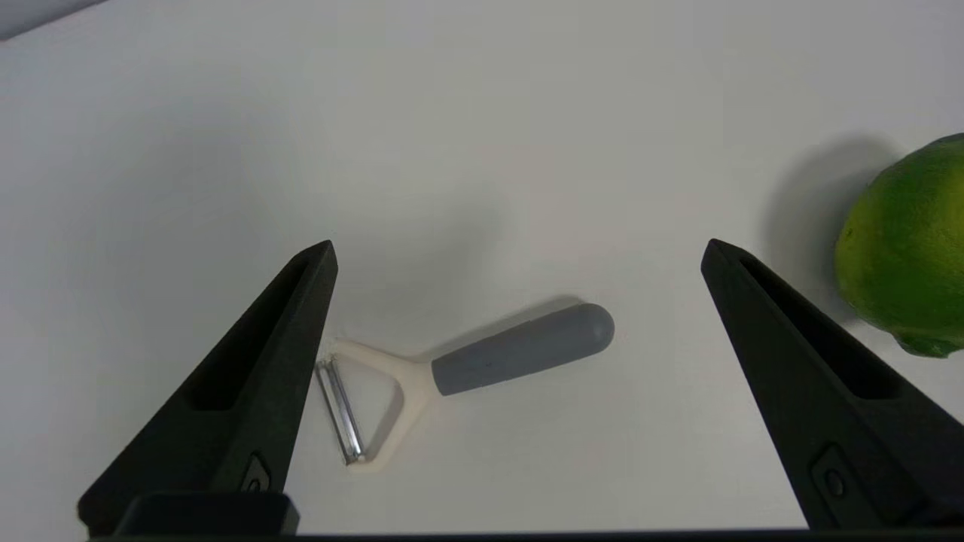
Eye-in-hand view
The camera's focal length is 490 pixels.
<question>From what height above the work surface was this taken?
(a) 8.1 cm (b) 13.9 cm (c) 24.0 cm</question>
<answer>(c)</answer>
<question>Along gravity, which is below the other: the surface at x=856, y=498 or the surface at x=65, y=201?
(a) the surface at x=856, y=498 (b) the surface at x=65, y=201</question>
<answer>(b)</answer>
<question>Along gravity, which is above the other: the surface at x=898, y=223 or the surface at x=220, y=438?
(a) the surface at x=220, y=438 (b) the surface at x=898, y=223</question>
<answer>(a)</answer>
